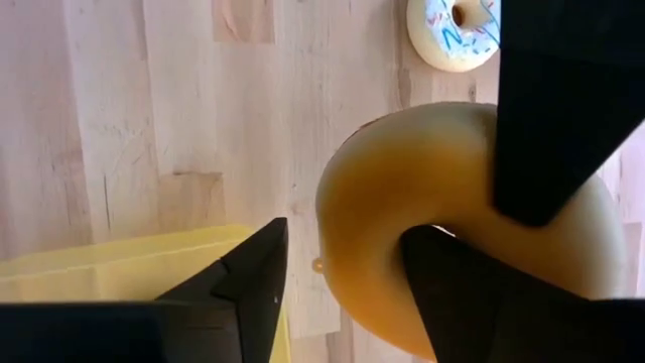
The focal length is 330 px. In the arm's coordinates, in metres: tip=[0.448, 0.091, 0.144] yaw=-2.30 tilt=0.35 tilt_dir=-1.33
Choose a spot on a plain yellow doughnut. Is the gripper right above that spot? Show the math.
Plain yellow doughnut: at (383, 203)
Going straight down, the gripper lands at: (351, 234)
Gap right in the picture ≈ 0.000 m
Gap up in the picture ≈ 0.015 m
Picture right, in the arm's axes = (cos(yaw), sin(yaw)) = (cos(-2.30), sin(-2.30)) = (-0.666, -0.746)
Picture up, in the arm's axes = (-sin(yaw), cos(yaw)) = (0.746, -0.666)
Move = gap right × picture right + gap up × picture up = 0.000 × (-0.666, -0.746) + 0.015 × (0.746, -0.666) = (0.011, -0.010) m
New position = tip + move = (0.448, 0.091) + (0.011, -0.010) = (0.459, 0.081) m
Distance to move = √(0.011² + (-0.010)²) = 0.015 m
Lined up (within 0.02 m)? 0.015 < 0.02, so yes
